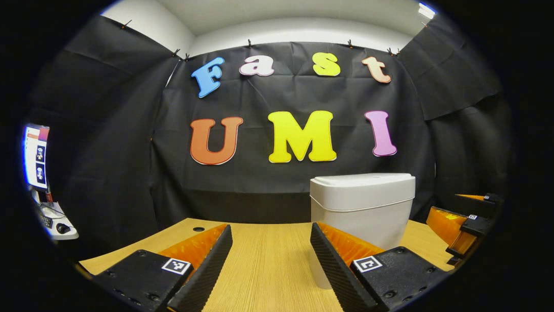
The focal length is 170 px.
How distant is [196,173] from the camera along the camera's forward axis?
2.458 feet

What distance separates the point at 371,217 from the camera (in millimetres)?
214

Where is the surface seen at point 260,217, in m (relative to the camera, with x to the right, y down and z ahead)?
(-0.074, 0.324, 0.709)

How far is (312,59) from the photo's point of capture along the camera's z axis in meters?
0.856

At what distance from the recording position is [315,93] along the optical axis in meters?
0.836

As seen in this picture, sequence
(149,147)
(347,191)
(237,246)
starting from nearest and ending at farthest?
(347,191) → (237,246) → (149,147)

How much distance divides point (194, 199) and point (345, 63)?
1.305m

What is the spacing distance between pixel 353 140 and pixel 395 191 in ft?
2.125

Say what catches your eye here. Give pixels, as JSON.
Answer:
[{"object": "monitor", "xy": [36, 156]}]

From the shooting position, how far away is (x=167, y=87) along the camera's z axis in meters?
0.786

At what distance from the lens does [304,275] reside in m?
0.299

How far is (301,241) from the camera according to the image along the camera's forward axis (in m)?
0.504

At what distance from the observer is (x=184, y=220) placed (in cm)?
63.0

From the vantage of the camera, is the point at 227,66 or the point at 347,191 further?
the point at 227,66

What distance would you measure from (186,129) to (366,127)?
3.259ft

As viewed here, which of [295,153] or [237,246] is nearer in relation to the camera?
[237,246]

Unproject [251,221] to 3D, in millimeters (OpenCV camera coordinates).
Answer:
(-121, 355, 711)

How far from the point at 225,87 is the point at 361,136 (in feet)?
2.728
